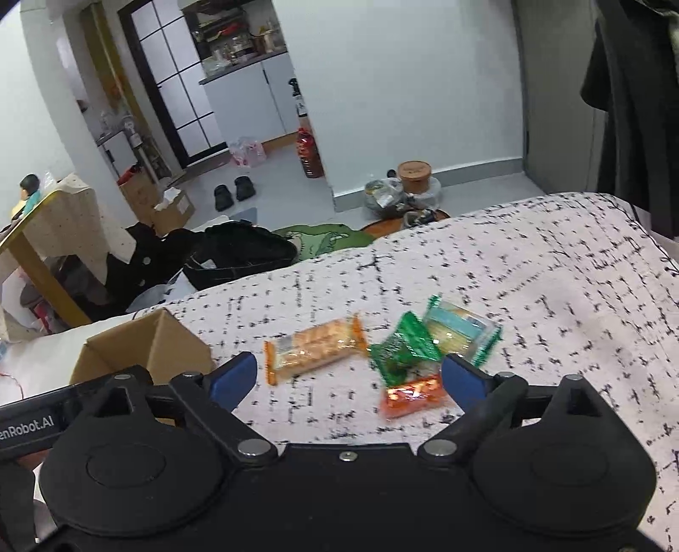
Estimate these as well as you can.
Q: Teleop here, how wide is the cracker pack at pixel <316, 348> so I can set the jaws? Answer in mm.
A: It's about 40 mm across.
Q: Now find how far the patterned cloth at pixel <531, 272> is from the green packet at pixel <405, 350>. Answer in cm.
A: Estimated: 15.3 cm.
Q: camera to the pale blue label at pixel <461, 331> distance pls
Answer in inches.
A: Depth: 10.0 in.
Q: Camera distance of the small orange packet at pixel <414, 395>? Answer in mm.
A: It's roughly 231 mm from the lens.
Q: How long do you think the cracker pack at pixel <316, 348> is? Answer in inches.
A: Roughly 4.1 in.
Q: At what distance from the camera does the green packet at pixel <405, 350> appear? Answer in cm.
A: It's about 24.5 cm away.
